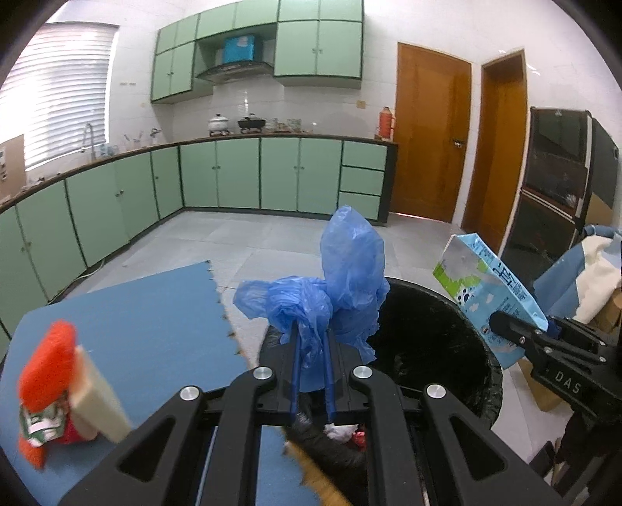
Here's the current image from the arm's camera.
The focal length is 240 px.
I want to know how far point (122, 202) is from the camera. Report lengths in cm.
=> The depth is 140.4 cm.
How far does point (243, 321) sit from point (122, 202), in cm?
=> Roughly 145.0 cm in a straight line.
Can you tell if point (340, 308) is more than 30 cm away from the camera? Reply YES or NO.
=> NO
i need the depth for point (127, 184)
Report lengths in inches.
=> I'd estimate 55.5 in.
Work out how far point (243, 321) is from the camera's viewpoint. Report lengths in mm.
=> Maybe 1026 mm.
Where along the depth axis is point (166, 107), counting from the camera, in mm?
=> It's about 2047 mm away.
